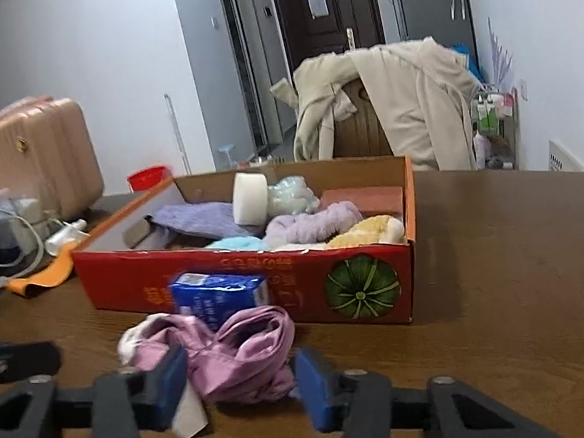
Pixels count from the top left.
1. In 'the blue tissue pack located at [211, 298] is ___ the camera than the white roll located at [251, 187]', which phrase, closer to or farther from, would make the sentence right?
closer to
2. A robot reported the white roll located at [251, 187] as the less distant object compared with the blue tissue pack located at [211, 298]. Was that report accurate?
no
